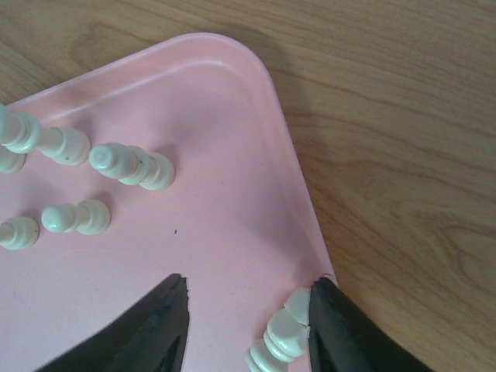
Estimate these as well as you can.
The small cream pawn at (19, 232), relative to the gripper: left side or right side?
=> In this image, the small cream pawn at (19, 232) sits on the gripper's left.
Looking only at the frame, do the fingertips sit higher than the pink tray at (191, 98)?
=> No.
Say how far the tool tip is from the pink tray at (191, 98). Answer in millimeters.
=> The distance separating the pink tray at (191, 98) from the fingertips is 89 mm.
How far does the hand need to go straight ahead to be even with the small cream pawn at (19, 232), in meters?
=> The forward offset of the small cream pawn at (19, 232) from the gripper's fingertips along the approach axis is 0.042 m.
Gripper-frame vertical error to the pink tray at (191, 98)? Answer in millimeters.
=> For the arm to point straight at the pink tray at (191, 98), its up/down shift in the end effector's frame is 48 mm up.
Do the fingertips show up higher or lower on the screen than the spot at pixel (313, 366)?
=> The fingertips are higher in the image.
